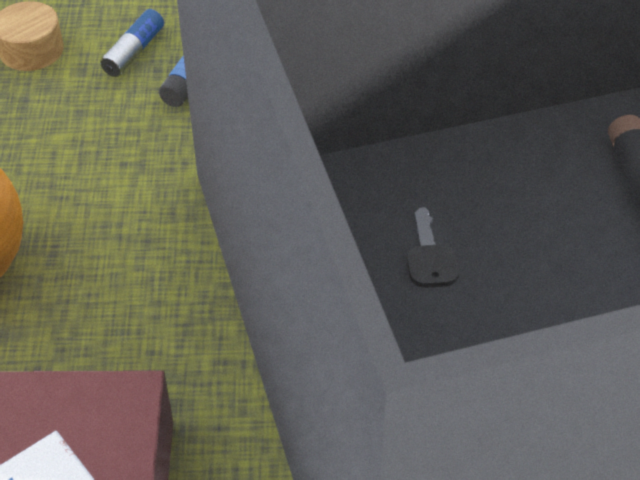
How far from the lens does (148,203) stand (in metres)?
0.644

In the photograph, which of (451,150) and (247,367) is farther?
(451,150)

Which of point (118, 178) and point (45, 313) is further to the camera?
point (118, 178)

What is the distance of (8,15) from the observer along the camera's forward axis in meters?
0.712

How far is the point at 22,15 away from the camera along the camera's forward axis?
71.2cm

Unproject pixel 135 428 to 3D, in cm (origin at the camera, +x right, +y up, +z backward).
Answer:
(-7.7, -7.8, -50.3)

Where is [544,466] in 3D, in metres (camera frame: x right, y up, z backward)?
(0.067, -0.067, -0.359)

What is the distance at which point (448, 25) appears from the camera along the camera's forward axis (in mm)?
619

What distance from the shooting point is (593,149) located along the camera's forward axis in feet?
2.182

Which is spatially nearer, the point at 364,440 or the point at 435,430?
the point at 435,430

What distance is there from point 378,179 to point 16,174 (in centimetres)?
19.7

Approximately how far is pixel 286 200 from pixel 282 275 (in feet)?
0.168

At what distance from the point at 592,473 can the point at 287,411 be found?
0.163 meters

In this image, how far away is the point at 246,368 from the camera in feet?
1.884

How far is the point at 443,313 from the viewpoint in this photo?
0.591 meters

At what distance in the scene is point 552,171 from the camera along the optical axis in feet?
2.146

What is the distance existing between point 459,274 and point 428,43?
121 millimetres
